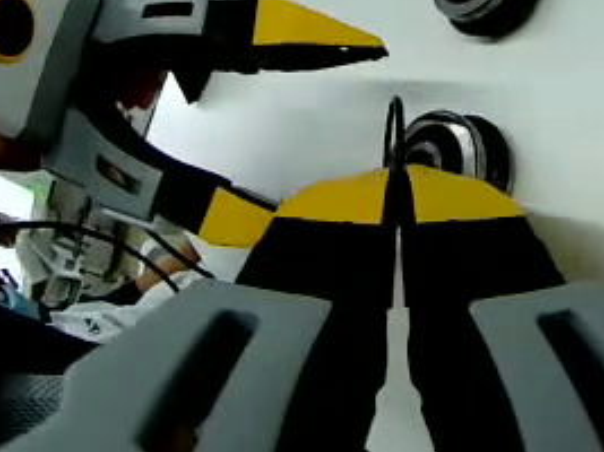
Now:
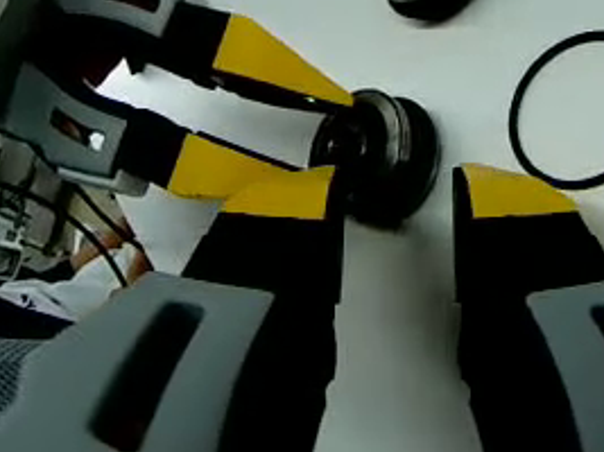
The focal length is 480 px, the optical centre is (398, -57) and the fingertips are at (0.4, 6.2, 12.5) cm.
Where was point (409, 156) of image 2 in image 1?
[485, 174]
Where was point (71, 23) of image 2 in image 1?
[111, 51]
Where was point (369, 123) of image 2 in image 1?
[442, 143]
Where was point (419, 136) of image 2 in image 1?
[493, 154]
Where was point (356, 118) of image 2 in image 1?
[428, 139]
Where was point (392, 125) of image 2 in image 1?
[466, 144]
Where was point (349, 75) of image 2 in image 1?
[417, 99]
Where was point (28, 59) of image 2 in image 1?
[73, 106]
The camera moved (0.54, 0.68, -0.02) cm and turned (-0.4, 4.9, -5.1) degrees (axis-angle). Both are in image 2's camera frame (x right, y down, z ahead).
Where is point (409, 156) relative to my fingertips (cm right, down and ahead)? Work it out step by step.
Same point in image 1: (485, 174)
Lens distortion: too large to triangulate
Estimated depth ~ 12.7 cm
Right of the camera ~ 0.3 cm
Down from the camera ~ 6.1 cm
From the fingertips = (right, down, depth) - fingertips = (0.3, 6.1, 12.7) - (0.4, 6.2, 12.5) = (-0.1, -0.1, 0.2) cm
If I closed now, would that point be between the fingertips? yes
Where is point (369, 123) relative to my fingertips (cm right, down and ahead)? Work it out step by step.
Same point in image 1: (442, 143)
Lens distortion: too large to triangulate
Estimated depth ~ 13.7 cm
Right of the camera ~ -0.9 cm
Down from the camera ~ 5.4 cm
From the fingertips = (right, down, depth) - fingertips = (-0.9, 5.4, 13.7) - (0.4, 6.2, 12.5) = (-1.3, -0.8, 1.2) cm
If I closed now, would that point be between the fingertips? maybe
